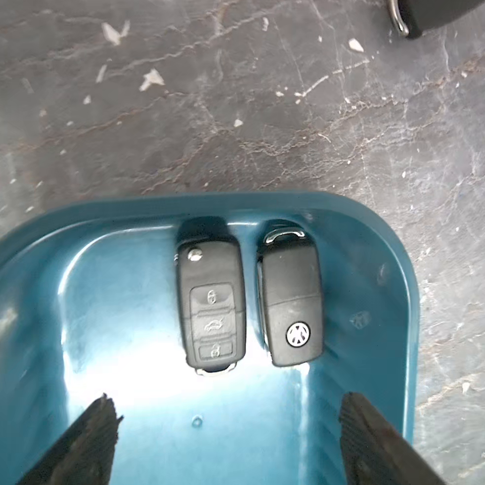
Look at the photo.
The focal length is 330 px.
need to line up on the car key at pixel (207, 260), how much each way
9 mm to the left; 6 mm up.
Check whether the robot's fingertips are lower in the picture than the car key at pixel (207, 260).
Yes.
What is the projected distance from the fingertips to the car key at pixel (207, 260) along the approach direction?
71 mm.
